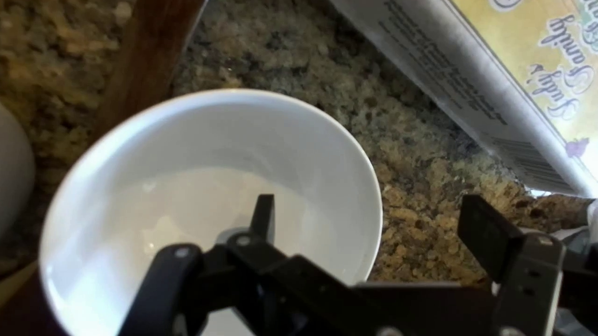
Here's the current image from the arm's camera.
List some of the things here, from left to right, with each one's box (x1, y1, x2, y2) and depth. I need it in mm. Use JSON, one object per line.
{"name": "white cup", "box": [0, 104, 35, 236], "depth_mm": 134}
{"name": "brown wooden handle", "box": [92, 0, 206, 141], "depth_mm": 139}

